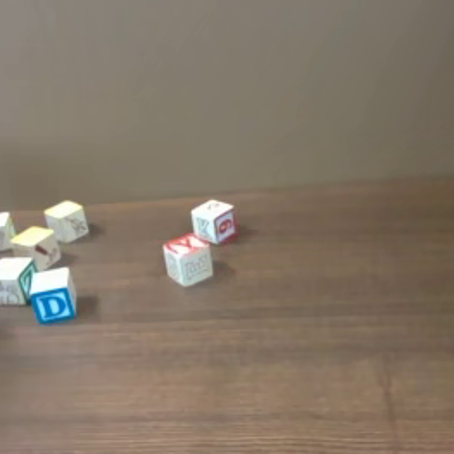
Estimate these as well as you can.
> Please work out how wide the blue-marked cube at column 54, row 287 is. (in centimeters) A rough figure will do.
My estimate is 3 cm.
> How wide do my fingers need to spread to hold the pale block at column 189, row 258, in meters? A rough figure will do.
Around 0.04 m across.
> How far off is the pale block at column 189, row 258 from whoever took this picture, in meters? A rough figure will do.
Its depth is about 0.46 m.
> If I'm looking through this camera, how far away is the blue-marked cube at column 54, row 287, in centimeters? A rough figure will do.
Looks like 44 cm.
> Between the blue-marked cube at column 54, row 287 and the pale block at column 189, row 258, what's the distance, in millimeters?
approx 109 mm
